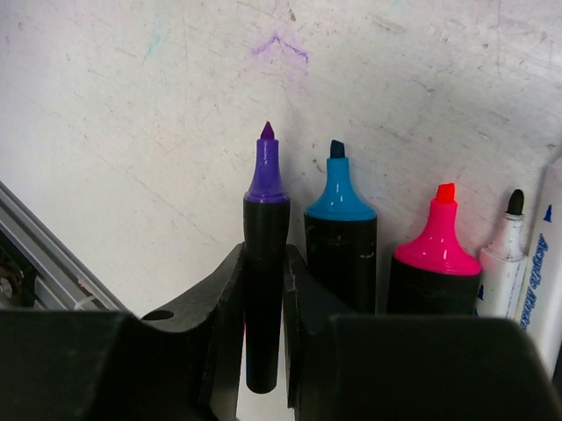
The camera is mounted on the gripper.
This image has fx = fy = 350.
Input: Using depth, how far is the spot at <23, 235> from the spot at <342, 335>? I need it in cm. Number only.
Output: 36.7
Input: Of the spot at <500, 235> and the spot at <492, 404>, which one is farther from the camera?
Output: spot at <500, 235>
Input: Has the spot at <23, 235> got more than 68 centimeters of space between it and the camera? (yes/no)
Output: No.
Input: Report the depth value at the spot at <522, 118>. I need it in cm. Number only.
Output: 10.1
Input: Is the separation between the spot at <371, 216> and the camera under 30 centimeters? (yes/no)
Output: Yes.
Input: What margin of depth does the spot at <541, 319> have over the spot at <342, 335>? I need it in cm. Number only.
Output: 6.7
